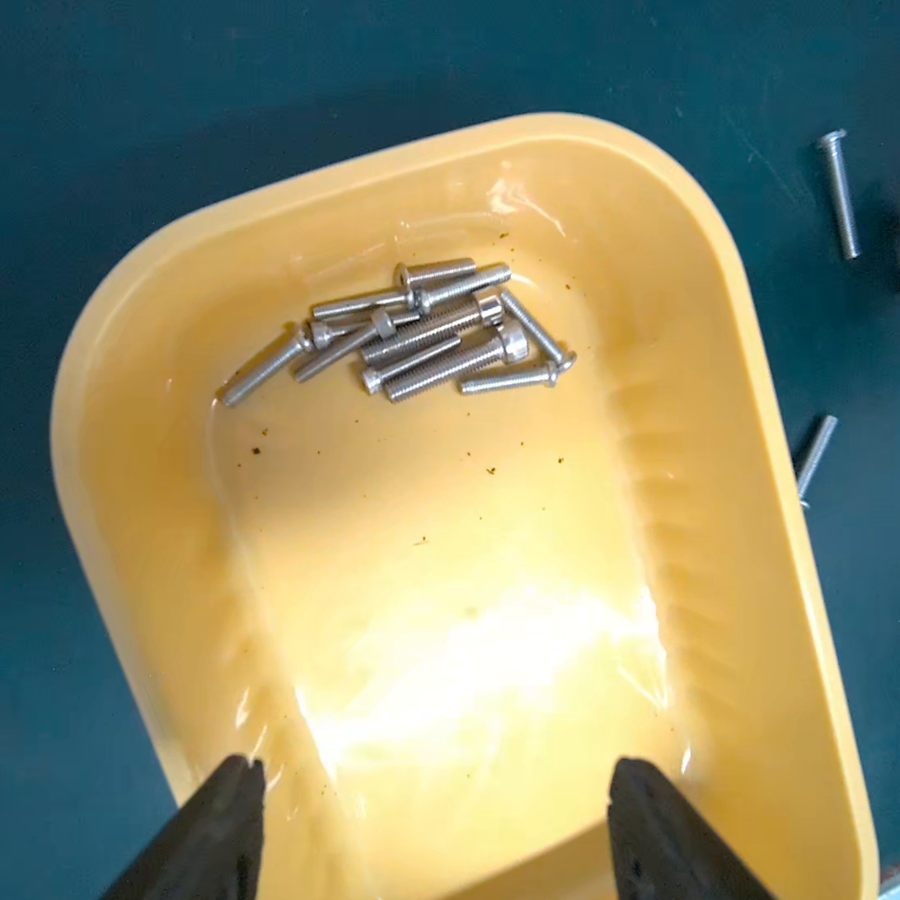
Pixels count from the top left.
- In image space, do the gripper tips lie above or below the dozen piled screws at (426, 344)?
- Below.
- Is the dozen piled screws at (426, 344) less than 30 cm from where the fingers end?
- Yes.
